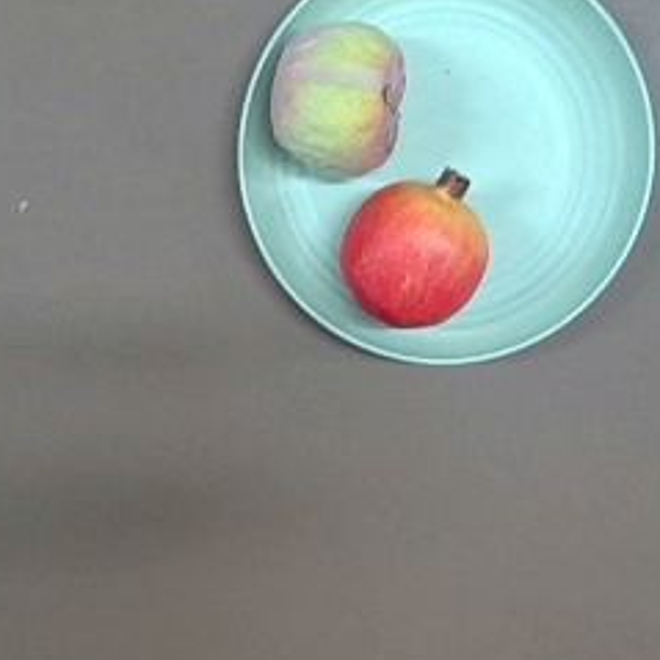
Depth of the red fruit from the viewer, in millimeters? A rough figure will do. 538 millimeters, roughly.
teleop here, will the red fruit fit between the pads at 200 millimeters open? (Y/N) Y
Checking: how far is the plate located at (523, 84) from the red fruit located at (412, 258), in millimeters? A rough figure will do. Best guess: 130 millimeters.
